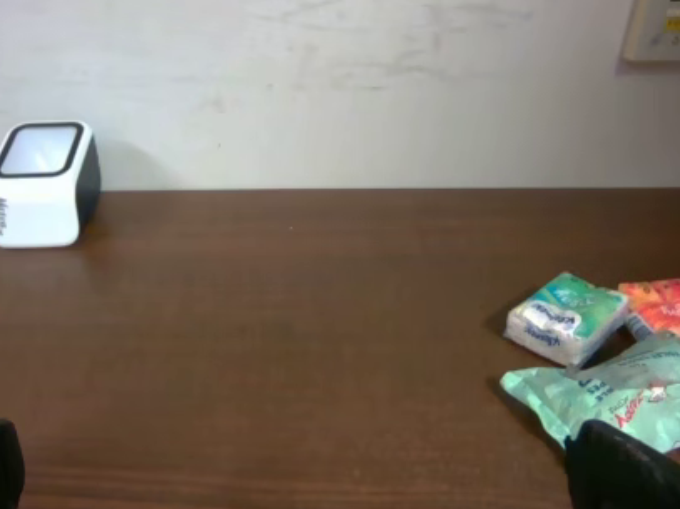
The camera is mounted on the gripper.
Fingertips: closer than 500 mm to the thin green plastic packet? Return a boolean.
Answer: true
